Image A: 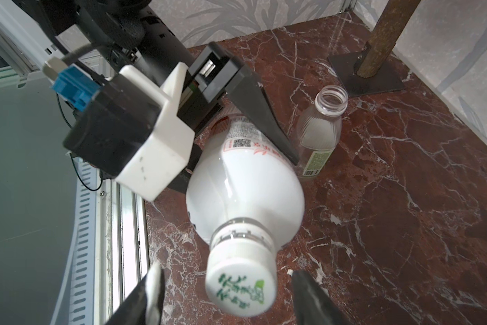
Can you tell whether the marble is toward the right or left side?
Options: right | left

right

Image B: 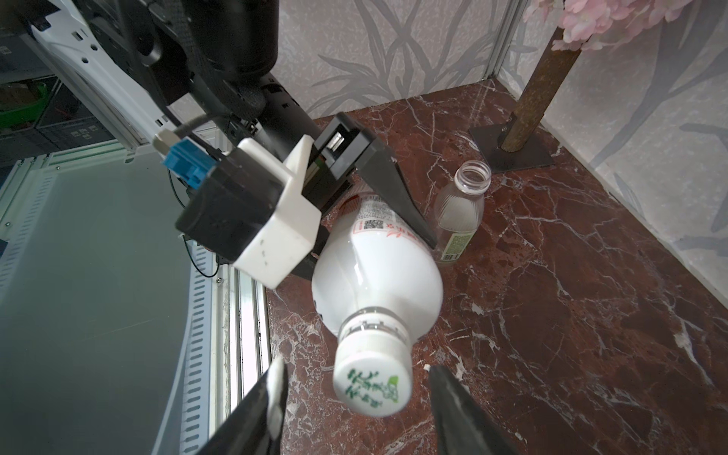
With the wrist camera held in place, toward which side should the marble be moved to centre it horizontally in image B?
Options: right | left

left

